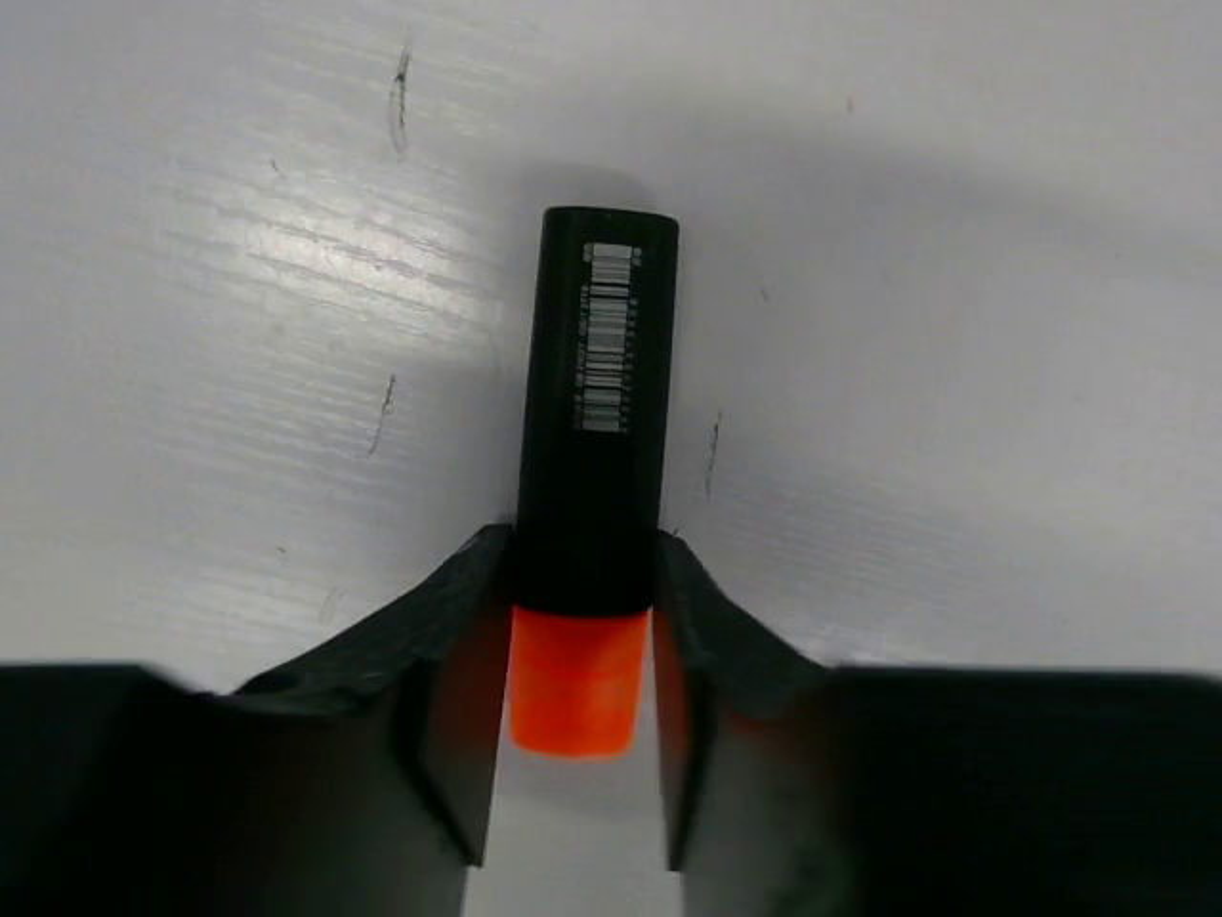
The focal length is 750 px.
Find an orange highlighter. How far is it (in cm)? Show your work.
Location: (604, 297)
Endpoints: (566, 755), (613, 211)
Span in pixels = √((613 − 566)² + (755 − 211)²) = 546 px
Real span ≈ 10.3 cm
Distance from the camera = focal length × real span ÷ span in pixels = 750 × 10.3 ÷ 546 = 14.1 cm
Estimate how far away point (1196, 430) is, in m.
0.160
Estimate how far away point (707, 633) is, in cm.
9.1
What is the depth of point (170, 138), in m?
0.130
